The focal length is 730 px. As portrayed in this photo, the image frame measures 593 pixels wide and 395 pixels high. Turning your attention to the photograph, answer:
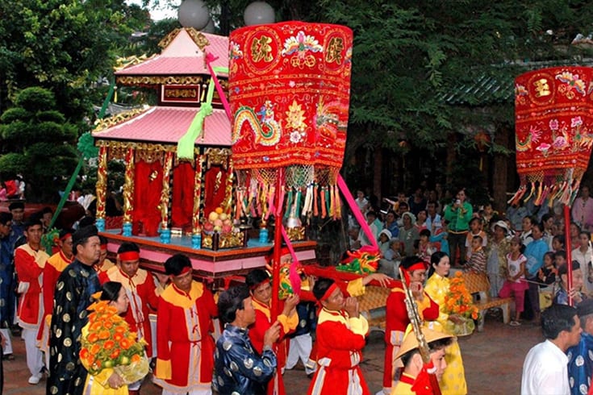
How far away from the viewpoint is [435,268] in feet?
26.3

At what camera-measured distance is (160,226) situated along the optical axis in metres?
10.7

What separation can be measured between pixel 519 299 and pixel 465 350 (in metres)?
1.99

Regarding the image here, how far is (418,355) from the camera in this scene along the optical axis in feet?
15.6

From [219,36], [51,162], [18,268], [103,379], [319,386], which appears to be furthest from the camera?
[51,162]

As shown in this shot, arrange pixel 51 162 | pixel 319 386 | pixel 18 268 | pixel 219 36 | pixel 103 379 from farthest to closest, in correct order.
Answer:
1. pixel 51 162
2. pixel 219 36
3. pixel 18 268
4. pixel 319 386
5. pixel 103 379

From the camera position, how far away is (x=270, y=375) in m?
5.51

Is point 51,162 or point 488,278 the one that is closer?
point 488,278

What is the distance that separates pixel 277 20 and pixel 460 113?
3.82 metres

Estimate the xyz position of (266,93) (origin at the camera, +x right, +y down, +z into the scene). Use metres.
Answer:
(-0.25, -0.86, 6.02)

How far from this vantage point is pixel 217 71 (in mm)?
9820

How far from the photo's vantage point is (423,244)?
44.0 feet

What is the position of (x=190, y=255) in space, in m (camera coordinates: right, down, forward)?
(-1.37, 0.76, 9.45)

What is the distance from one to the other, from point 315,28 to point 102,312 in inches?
109

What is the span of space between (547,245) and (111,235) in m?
6.94

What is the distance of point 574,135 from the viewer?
776cm

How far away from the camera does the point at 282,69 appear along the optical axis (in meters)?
5.93

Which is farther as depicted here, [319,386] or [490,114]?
[490,114]

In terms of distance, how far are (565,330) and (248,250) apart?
500cm

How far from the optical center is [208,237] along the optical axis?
9375mm

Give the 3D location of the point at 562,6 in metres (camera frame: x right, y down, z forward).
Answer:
(4.04, -2.91, 11.09)

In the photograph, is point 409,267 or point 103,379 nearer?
point 103,379

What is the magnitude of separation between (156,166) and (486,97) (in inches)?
296
